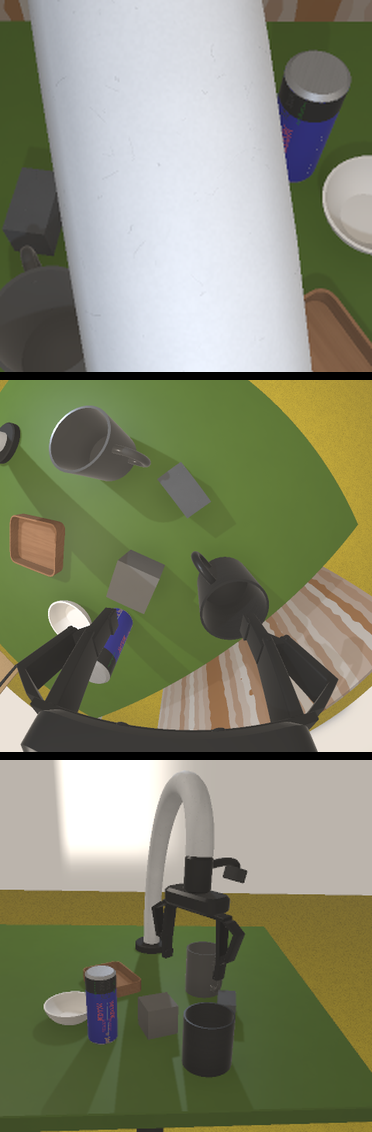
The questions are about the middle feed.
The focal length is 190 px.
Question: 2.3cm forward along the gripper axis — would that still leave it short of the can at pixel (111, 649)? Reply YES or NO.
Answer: YES.

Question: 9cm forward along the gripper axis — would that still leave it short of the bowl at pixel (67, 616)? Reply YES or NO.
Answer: YES.

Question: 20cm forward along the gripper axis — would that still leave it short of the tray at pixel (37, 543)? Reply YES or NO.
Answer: NO.

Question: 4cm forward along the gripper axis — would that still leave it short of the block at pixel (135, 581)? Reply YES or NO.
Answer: YES.

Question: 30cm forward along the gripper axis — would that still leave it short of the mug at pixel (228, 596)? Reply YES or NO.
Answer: NO.

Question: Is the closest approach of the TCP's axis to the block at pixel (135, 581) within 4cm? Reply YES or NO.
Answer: NO.

